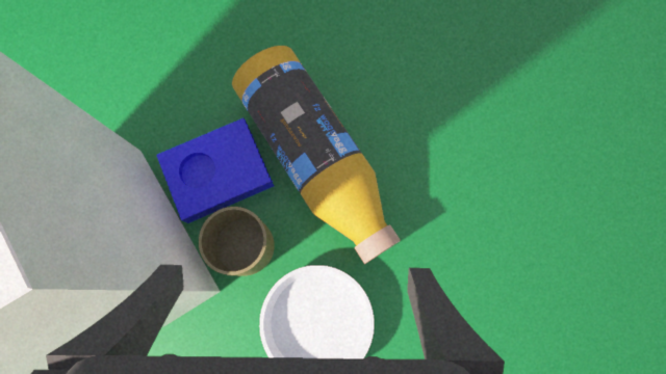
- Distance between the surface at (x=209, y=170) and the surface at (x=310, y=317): 13.5 centimetres
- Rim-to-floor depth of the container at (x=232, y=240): 3.9 centimetres
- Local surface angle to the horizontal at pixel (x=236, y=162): 0°
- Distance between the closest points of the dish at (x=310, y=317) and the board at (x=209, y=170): 6.8 centimetres
